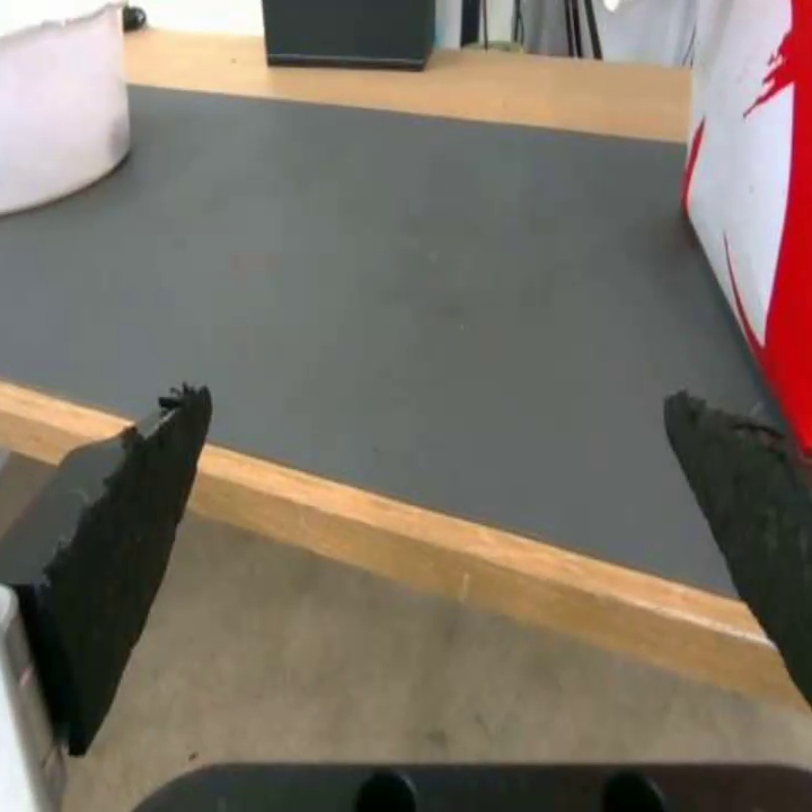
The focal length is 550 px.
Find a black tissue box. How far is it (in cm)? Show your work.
Pixel: (341, 37)
Opposite edges: (265, 34), (434, 34)
Apparent size = 434 - 265 = 169 px
Actual size ~ 23.1 cm
Depth = focal length * actual size / apparent size = 550 * 23.1 / 169 = 75.2 cm
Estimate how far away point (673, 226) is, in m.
0.39
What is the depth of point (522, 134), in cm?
49.4
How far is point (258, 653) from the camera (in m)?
1.05
